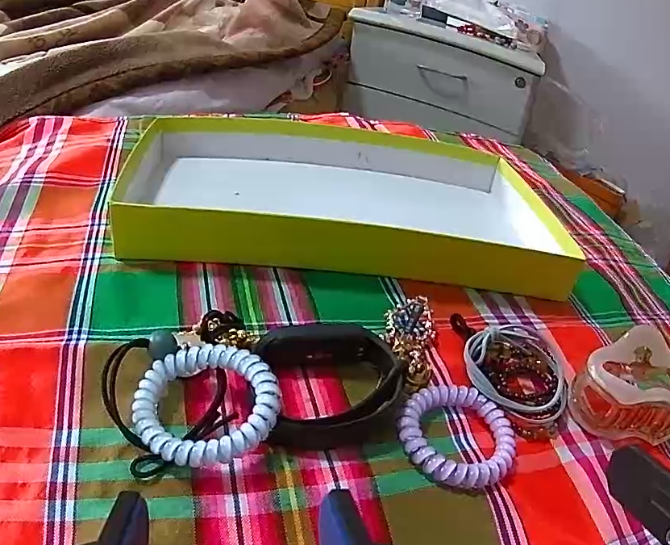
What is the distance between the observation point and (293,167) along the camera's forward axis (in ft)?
1.221

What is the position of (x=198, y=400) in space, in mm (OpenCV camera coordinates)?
(-53, 50, 184)

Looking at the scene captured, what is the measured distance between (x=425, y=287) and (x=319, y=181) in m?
0.124

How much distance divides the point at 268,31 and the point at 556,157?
30.42 inches

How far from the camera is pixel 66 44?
889 millimetres

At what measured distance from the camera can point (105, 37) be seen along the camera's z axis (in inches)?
37.17

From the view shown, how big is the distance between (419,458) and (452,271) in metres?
0.128

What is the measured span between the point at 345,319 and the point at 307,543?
0.117m

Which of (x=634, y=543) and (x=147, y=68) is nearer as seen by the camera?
(x=634, y=543)

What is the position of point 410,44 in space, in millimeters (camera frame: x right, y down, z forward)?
(170, -464, 927)

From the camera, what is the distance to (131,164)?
280 mm

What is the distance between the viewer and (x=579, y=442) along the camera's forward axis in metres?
0.208

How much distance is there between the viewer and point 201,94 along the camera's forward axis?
0.650 m

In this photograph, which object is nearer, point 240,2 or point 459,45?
point 459,45

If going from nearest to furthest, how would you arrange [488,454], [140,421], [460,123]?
[140,421]
[488,454]
[460,123]

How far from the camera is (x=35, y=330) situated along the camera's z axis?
7.65 inches

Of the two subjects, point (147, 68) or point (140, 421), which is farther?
point (147, 68)

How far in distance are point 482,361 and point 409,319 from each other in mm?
40

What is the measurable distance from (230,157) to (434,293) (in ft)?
0.625

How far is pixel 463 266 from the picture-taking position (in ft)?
0.897

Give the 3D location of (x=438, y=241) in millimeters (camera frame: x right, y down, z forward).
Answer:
(55, -17, 261)

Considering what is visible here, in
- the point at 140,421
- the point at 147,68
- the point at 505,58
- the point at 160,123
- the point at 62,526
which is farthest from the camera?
the point at 505,58

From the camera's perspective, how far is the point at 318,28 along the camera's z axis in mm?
941
